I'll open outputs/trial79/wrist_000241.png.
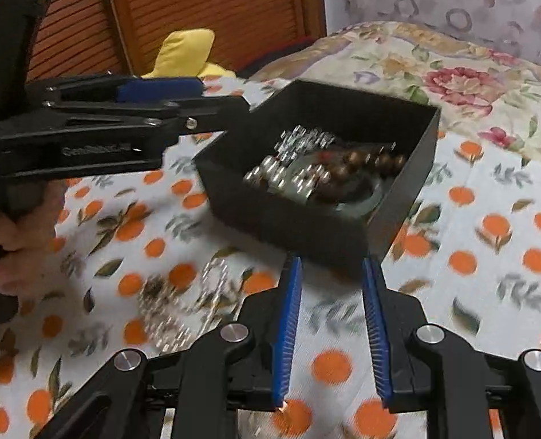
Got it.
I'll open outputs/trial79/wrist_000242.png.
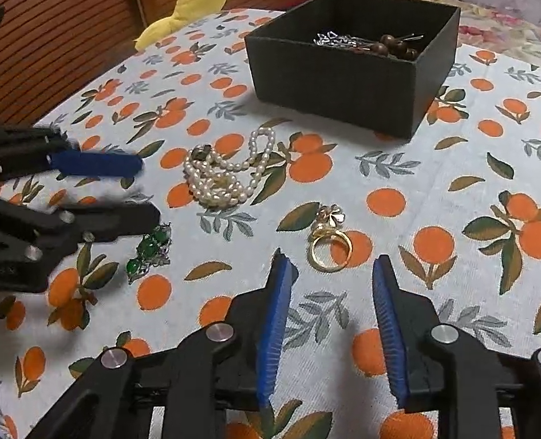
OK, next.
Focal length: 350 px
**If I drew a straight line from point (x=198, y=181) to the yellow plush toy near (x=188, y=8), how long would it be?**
52.6 centimeters

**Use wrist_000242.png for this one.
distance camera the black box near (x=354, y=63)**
19.2 centimeters

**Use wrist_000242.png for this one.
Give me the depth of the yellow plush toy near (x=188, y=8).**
57.2 centimeters

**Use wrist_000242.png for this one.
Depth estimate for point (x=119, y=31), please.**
78.8 centimeters

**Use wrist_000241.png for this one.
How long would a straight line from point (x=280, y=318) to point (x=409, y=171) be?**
14.1 centimeters

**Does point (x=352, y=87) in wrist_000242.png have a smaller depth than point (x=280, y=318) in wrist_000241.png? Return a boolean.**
false

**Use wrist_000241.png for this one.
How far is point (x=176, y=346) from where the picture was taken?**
19.8 centimeters

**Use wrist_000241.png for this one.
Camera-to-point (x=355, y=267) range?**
19.6 centimeters

